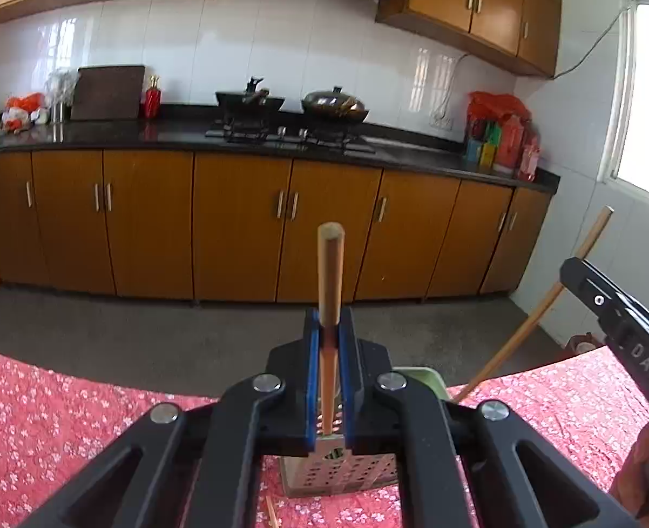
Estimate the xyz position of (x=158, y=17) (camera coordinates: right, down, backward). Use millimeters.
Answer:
(-864, -1233, -1187)

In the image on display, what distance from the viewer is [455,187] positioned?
1426 mm

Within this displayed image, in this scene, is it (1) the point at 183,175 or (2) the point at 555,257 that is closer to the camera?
(1) the point at 183,175

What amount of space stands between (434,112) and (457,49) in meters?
0.45

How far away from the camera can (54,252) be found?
112.4cm

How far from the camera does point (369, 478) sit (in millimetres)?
279

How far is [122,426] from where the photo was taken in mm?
295

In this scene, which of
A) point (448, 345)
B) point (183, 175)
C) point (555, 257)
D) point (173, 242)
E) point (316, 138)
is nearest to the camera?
point (183, 175)

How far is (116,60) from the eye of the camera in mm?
1237

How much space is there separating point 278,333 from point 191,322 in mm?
386

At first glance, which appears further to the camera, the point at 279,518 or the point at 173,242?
the point at 173,242

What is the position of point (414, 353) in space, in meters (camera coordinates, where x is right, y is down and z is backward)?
(0.404, 0.408, -1.421)

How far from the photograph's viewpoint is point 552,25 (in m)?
1.26

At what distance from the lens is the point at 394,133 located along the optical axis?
179.8 cm

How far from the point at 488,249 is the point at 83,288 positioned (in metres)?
2.08

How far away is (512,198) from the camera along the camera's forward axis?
1537 mm

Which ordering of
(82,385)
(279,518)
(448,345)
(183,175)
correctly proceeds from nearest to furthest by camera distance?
(279,518)
(82,385)
(183,175)
(448,345)

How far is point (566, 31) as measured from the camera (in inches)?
49.09

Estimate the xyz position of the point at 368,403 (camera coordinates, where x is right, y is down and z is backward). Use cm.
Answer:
(1.1, 3.7, -8.2)

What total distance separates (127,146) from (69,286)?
0.76 meters

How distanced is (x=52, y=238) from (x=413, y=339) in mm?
1725

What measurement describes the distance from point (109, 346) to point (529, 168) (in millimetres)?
2249

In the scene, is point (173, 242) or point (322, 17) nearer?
point (173, 242)
